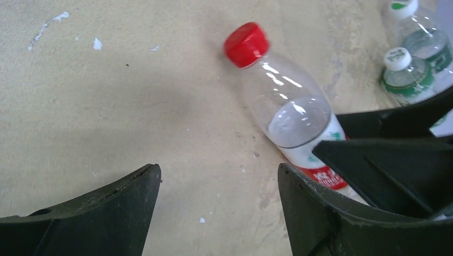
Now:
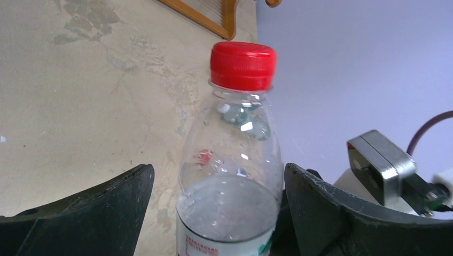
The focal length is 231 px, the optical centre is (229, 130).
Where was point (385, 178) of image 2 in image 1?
moved
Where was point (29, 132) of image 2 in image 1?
[136, 40]
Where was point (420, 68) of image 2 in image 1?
out of view
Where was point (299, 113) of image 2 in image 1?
out of view
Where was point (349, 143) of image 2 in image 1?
moved
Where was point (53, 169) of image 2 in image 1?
[162, 116]
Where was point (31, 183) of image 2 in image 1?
[129, 132]
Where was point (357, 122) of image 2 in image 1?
out of view
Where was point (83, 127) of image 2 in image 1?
[211, 52]
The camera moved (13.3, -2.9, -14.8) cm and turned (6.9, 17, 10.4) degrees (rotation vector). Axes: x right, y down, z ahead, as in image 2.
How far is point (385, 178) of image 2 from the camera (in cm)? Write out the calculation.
In image 1: it moved, so can't triangulate
Estimated depth ≈ 14.6 cm
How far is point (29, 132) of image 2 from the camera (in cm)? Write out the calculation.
In image 1: (136, 40)
Lens distortion: small
With the camera's turn undone = (136, 40) rotated by (-6.9, -17, -10.4) degrees = (33, 84)
Parallax in y = 84 - 132 = -48 px
Pixels from centre = 84 - 130 = -46 px
Depth = (focal length · move down - pixels from centre · move ahead) / parallax = (231 · (-2.9) - (-46) · (-14.8)) / (-48) = (-669.9 - 680.8) / (-48) = -1350.7 / (-48) = 28.1 cm
